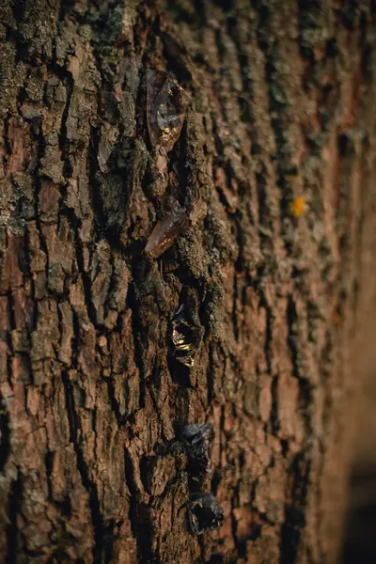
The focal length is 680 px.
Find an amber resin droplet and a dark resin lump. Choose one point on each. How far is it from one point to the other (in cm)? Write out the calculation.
Amber resin droplet: at (166, 231), depth ≈ 35.8 cm
Dark resin lump: at (164, 109), depth ≈ 36.5 cm
Offset in the image plane ≈ 6.6 cm
Depth offset = 36.5 − 35.8 = 0.7 cm
Straight-line distance = √(offset in the image plane² + depth offset²) = √(6.6² + 0.7²) = 6.6 cm
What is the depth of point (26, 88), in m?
0.349
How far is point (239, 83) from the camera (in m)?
0.409
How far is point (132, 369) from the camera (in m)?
0.353
